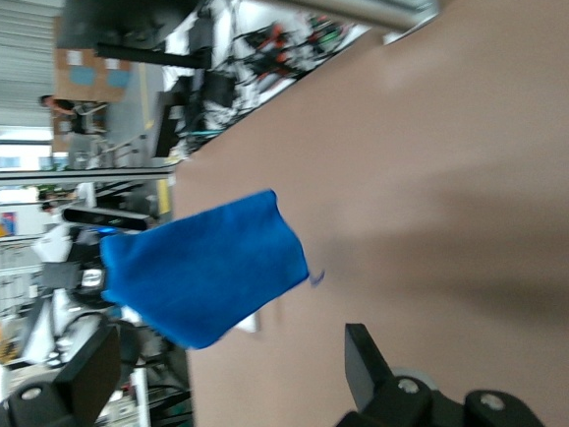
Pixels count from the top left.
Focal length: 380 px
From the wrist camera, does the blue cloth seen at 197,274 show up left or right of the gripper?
Left.
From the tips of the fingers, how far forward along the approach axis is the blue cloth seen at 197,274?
23.9 cm.
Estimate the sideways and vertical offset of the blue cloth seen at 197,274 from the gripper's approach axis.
5.1 cm to the left and 5.5 cm down.
